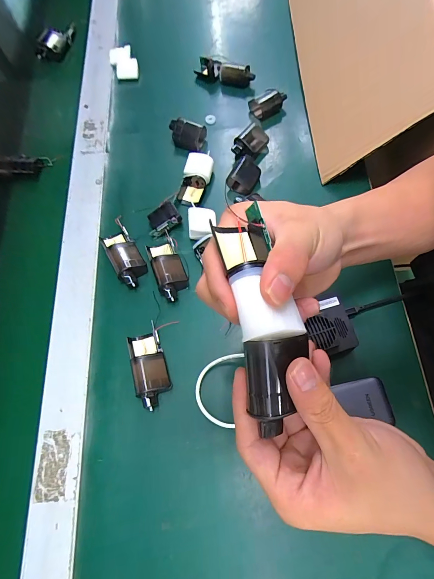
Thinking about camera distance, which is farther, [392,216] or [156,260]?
[156,260]

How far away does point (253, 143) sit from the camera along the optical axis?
1.561ft

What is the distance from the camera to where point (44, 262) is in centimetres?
64.8

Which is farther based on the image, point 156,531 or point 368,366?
point 368,366

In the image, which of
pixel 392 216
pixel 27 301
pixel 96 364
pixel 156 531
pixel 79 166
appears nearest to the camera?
pixel 392 216

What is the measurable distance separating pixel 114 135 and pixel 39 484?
1.604 ft

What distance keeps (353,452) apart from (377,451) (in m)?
0.013

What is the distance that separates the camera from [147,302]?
38.9 cm

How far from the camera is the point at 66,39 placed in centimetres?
65.5

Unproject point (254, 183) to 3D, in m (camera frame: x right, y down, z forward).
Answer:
(0.062, -0.144, 0.450)

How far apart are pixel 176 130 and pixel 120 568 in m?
0.562

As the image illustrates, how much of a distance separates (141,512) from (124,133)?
531mm

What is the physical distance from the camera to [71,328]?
391 mm

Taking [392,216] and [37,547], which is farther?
[37,547]

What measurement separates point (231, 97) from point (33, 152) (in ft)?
1.332

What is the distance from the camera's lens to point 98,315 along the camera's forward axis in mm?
388

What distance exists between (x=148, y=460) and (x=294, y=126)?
0.530 m

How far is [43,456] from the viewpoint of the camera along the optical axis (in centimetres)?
32.0

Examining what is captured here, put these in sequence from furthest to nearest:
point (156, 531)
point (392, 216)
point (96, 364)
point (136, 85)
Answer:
point (136, 85) > point (96, 364) > point (156, 531) > point (392, 216)

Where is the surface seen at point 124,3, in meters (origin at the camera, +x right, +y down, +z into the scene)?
(-0.157, -0.518, 0.676)

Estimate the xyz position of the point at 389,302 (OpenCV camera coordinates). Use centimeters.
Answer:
(22.5, 2.0, 34.8)

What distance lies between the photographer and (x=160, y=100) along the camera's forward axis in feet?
1.814

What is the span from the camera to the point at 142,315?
380 millimetres
